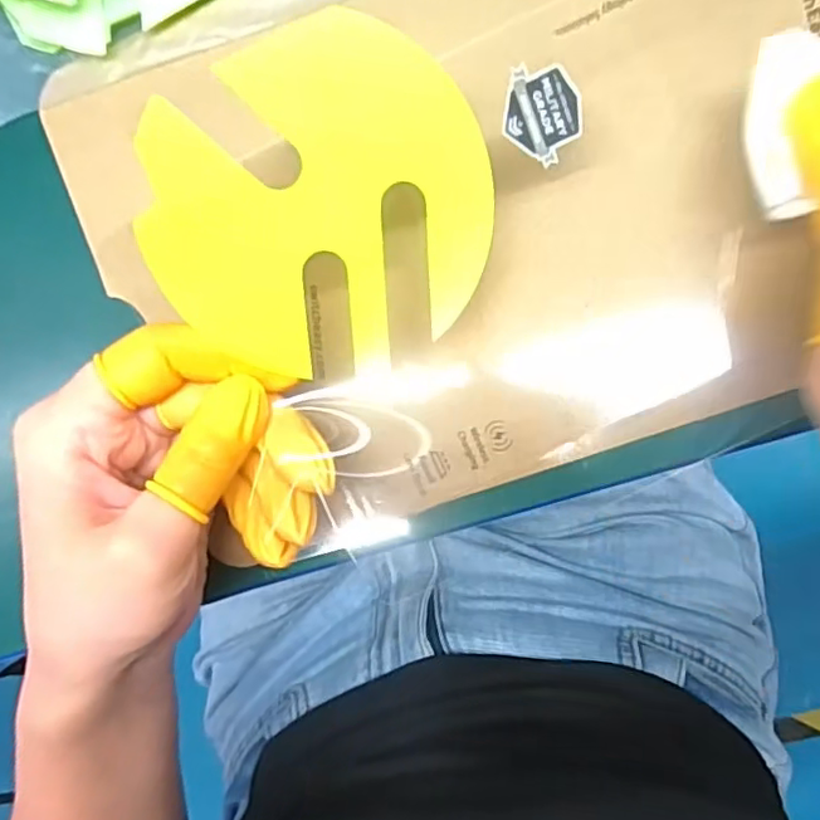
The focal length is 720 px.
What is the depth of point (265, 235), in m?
0.20
